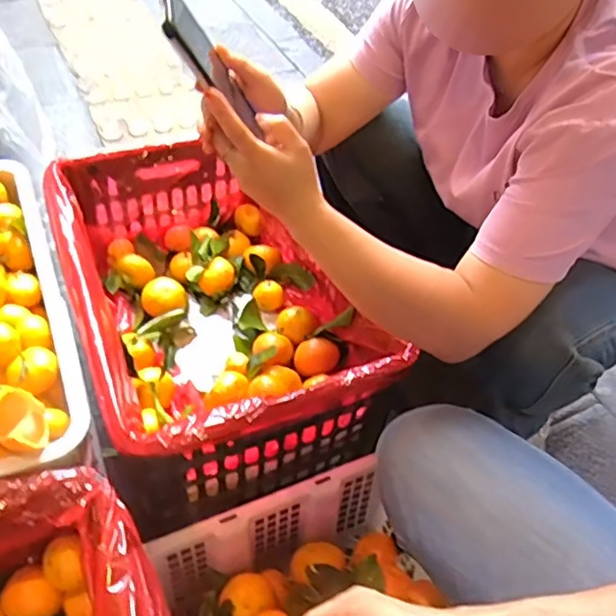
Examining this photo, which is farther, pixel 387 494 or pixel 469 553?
pixel 387 494

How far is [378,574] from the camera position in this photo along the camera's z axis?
0.681 m

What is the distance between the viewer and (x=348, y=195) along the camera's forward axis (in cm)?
87.6

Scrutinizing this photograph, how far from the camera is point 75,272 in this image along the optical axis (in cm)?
69.7

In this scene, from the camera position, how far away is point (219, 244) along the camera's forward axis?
2.976 feet

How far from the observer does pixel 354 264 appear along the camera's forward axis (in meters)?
0.563

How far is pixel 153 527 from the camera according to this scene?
2.271ft

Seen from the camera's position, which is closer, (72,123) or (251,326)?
(251,326)

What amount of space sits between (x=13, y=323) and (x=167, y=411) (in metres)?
0.207

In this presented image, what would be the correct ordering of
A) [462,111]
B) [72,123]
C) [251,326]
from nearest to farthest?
[462,111], [251,326], [72,123]

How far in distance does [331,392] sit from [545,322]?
0.718 ft

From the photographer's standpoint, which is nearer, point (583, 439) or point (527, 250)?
point (527, 250)

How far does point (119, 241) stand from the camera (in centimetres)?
92.3

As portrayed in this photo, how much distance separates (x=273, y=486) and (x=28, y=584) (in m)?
0.272

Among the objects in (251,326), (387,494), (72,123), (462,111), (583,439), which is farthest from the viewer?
(72,123)

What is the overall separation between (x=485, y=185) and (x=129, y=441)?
43.6 centimetres

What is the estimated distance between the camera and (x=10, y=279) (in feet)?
2.326

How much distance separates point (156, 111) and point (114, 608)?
3.725 feet

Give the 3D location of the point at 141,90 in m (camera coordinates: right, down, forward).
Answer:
(-0.390, -0.511, 1.431)

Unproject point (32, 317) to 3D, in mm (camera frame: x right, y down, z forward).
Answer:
(-300, 10, 665)

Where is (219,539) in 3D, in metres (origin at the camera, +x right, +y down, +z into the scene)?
(-0.095, 0.247, 0.646)

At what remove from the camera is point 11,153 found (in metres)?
0.844

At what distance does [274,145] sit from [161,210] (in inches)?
17.97
